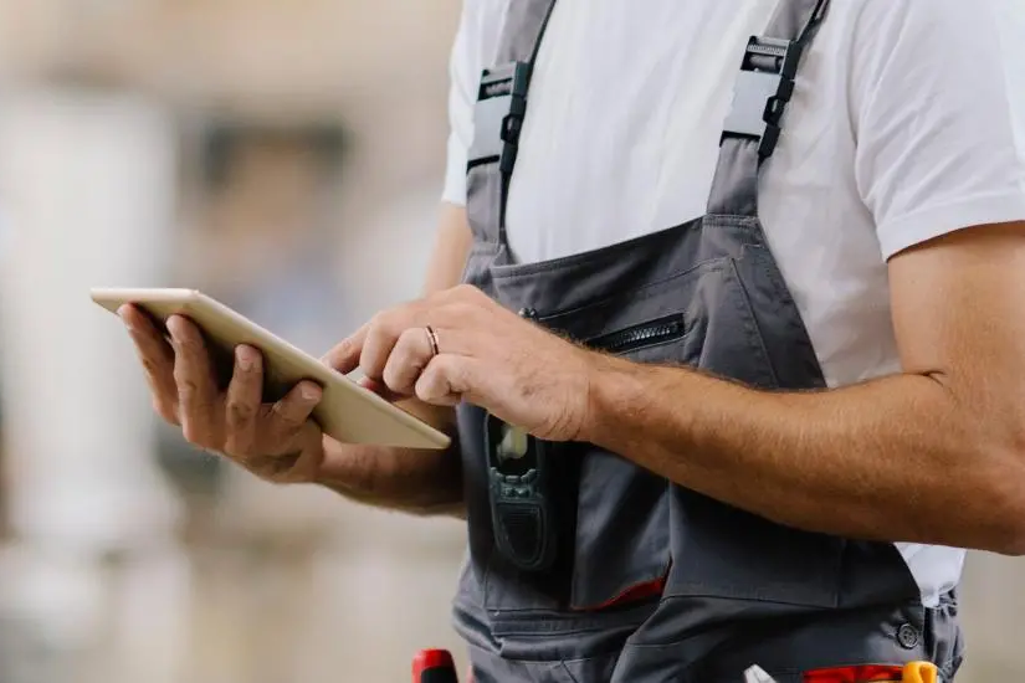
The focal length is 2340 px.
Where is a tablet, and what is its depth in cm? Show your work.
Pixel: (285, 369)
Endpoints: (97, 288), (445, 446)
Size in pixels = √((445 − 97)² + (446 − 288)²) = 382 px
Physical size ≈ 21.5 cm
Distance = focal length × physical size / size in pixels = 2340 × 21.5 / 382 = 131.7 cm
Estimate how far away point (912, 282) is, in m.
1.280
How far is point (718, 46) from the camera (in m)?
1.398
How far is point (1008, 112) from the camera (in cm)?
127.4
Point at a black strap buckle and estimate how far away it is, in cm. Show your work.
Pixel: (763, 91)
Endpoints: (759, 158), (775, 39)
Size in pixels = √((775 − 759)² + (158 − 39)²) = 120 px
Physical size ≈ 6.8 cm
Distance = focal length × physical size / size in pixels = 2340 × 6.8 / 120 = 132.6 cm
